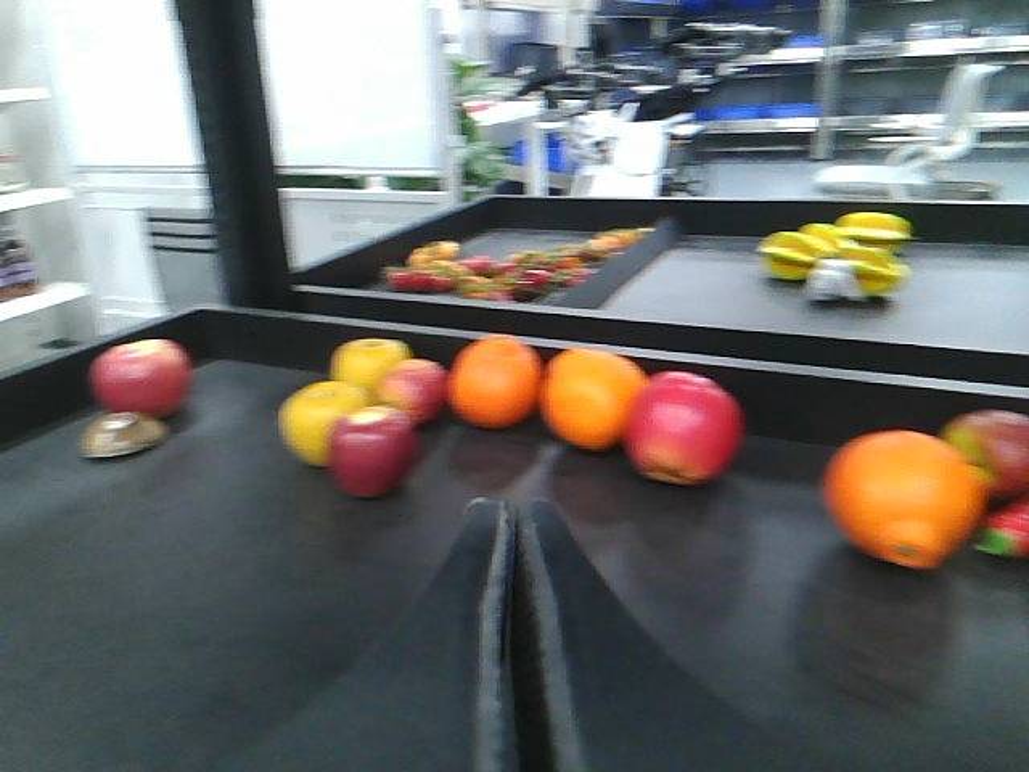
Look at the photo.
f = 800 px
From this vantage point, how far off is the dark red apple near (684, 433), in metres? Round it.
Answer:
0.63 metres
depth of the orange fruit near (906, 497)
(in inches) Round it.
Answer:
21 inches
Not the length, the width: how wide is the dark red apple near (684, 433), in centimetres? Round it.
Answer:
9 centimetres
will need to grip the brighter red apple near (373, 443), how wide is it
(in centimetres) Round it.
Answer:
8 centimetres
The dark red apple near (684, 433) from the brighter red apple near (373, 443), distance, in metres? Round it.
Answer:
0.26 metres
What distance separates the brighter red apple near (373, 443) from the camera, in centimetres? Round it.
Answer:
68 centimetres
